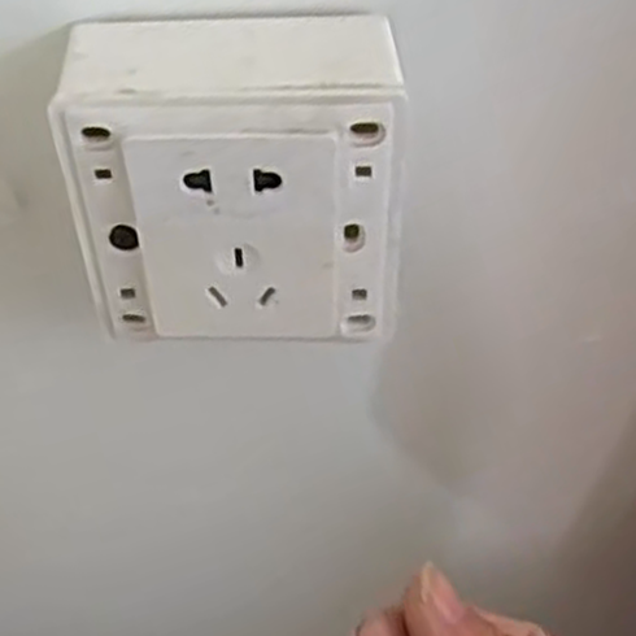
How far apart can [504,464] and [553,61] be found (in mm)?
181

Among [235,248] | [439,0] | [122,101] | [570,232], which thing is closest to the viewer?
[122,101]

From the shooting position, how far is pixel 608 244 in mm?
347

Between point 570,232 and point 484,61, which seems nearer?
point 484,61

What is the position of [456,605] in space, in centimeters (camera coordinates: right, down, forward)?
(3.4, 7.2, 25.0)

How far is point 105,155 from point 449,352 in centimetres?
16.5

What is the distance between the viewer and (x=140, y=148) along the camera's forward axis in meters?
0.248

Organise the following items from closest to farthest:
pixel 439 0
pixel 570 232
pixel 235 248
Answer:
pixel 235 248 → pixel 439 0 → pixel 570 232

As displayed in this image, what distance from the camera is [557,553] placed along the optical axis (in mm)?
476

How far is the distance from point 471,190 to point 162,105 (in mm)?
125

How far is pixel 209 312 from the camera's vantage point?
288 mm

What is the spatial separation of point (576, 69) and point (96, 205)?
0.491ft

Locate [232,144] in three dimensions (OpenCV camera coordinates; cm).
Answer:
(-2.1, -4.2, 24.8)

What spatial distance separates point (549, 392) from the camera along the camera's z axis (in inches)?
15.63

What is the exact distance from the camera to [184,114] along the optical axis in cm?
24.3

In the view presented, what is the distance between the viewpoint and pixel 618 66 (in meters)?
0.310

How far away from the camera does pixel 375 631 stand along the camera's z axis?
250 mm

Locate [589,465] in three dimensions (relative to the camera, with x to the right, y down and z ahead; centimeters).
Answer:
(11.6, 6.3, 43.4)

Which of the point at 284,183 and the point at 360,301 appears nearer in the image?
the point at 284,183

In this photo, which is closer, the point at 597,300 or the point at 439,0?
the point at 439,0

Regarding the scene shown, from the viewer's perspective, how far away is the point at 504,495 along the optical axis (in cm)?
44.3

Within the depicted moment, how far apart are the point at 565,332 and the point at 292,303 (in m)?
0.132
